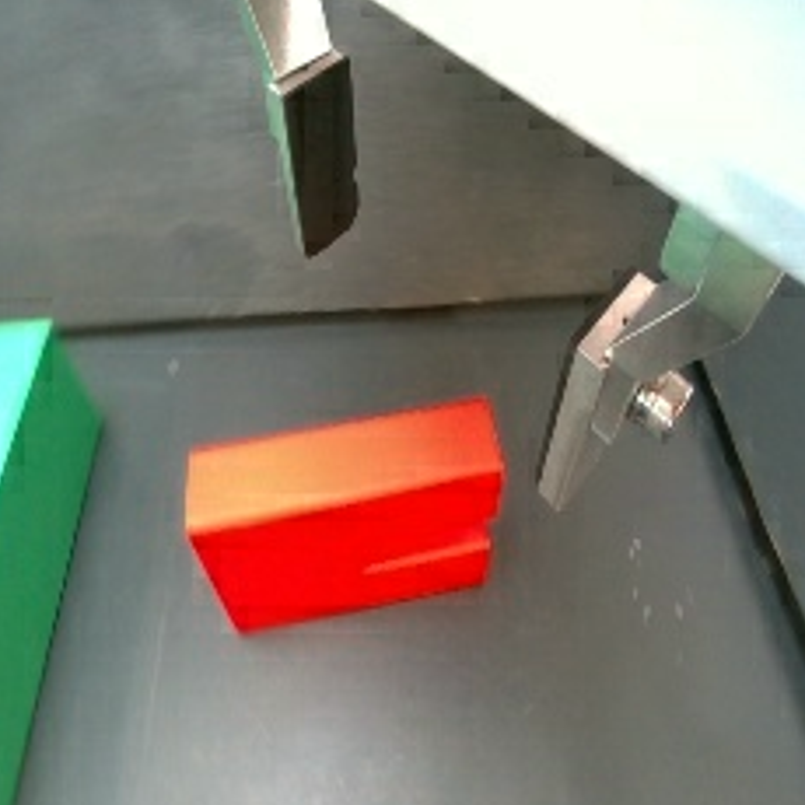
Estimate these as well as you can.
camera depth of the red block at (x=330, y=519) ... 18 cm
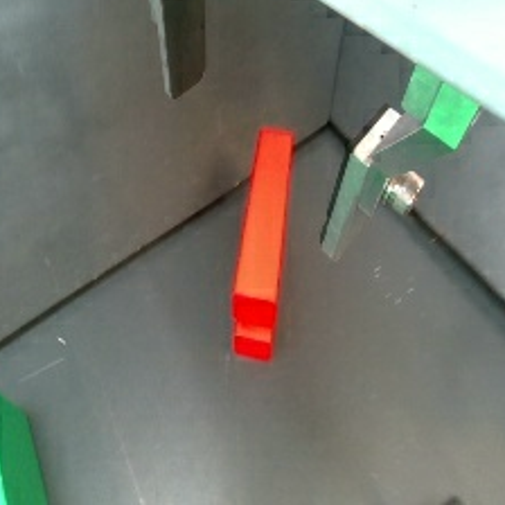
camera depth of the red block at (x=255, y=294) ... 19 cm
